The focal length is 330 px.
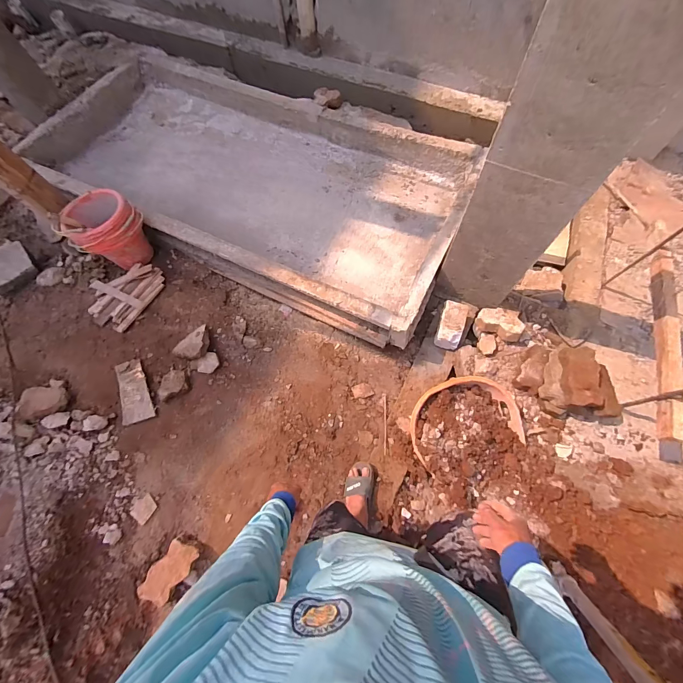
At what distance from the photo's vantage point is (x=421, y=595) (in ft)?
1.064

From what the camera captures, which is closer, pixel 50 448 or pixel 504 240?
pixel 504 240

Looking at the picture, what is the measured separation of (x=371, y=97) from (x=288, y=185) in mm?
950

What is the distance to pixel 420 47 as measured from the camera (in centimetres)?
208.2

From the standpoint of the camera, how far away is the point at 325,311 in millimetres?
1552

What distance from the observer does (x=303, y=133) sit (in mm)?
2095

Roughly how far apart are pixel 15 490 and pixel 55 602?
418mm

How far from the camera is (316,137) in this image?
6.912 ft

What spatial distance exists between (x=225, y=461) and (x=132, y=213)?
4.049ft

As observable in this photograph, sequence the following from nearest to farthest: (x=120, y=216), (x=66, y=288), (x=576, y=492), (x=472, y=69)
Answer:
(x=576, y=492)
(x=120, y=216)
(x=66, y=288)
(x=472, y=69)

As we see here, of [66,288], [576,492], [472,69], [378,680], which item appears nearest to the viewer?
[378,680]

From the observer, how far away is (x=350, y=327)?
153.1cm

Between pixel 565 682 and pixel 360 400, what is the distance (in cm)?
116.7

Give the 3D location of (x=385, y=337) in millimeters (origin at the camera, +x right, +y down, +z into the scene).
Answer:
(198, -17, 1458)

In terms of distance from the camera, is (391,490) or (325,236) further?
(325,236)

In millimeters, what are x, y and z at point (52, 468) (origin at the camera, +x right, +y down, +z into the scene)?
(-1126, 496, 1272)

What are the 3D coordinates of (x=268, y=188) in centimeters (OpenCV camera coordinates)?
(-44.7, -93.7, 200.3)

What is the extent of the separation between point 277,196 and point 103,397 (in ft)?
4.649

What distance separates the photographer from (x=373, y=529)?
1.295m

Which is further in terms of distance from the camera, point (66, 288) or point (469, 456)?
point (66, 288)

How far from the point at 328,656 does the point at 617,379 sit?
1710 millimetres

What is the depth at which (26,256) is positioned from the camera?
5.782ft

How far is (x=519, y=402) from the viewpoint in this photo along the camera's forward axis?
142.2cm
